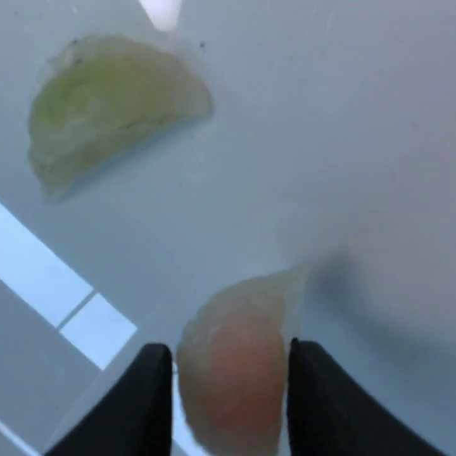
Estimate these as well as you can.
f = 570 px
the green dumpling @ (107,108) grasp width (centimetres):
3.1
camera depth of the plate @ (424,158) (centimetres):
13.2
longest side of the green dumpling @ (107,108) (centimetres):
4.5
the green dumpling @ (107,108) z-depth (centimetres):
14.3
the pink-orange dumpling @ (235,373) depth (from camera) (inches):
4.5
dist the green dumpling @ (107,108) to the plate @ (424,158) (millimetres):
76
